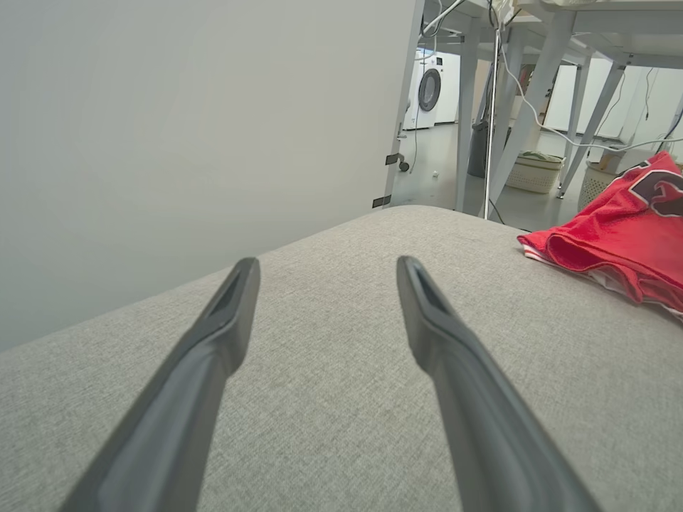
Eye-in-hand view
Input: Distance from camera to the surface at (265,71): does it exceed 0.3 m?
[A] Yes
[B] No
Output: [A] Yes
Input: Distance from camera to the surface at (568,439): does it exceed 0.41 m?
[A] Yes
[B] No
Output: [B] No
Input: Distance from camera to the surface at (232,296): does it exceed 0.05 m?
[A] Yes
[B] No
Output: [A] Yes
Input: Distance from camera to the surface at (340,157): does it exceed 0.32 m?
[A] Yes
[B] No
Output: [A] Yes
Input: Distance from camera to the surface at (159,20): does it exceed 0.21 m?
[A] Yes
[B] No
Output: [A] Yes
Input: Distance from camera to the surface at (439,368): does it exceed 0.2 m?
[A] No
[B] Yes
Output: [A] No
